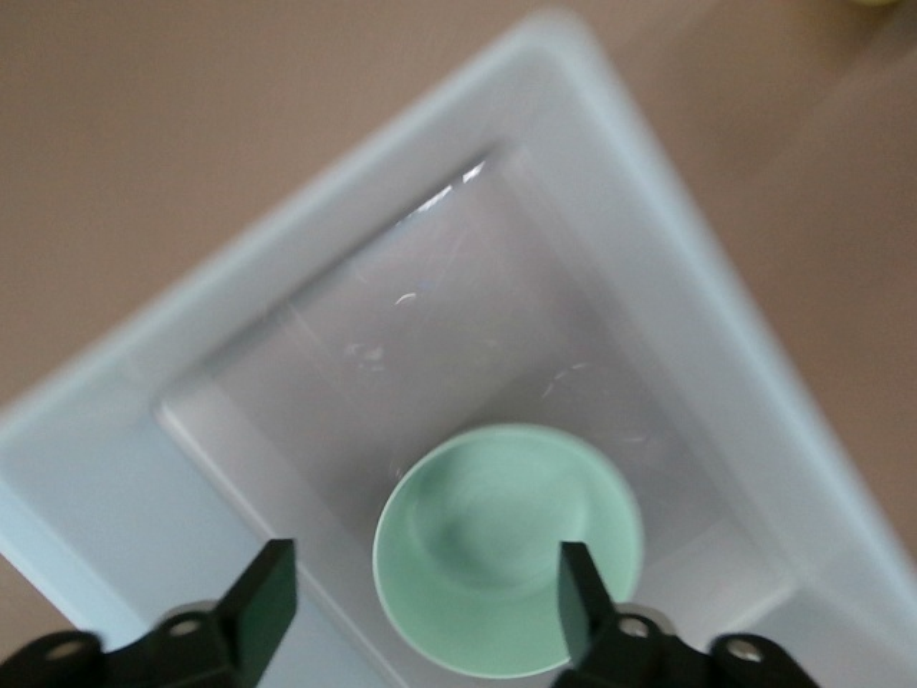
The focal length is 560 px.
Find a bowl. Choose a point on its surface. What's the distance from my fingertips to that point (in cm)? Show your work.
Where the fingertips would meet: at (428, 560), depth ≈ 16.4 cm
Bowl: at (507, 545), depth ≈ 29.5 cm
Ahead = object depth - fingertip depth = 29.5 - 16.4 = 13.1 cm
Right of the fingertips ≈ 3.4 cm
Down from the fingertips ≈ 4.2 cm
Distance = sqrt(ahead^2 + right^2 + down^2) = sqrt(13.1^2 + 3.4^2 + 4.2^2) = 14.2 cm
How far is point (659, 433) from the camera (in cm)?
29.1
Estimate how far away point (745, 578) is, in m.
0.309
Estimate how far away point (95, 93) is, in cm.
25.0
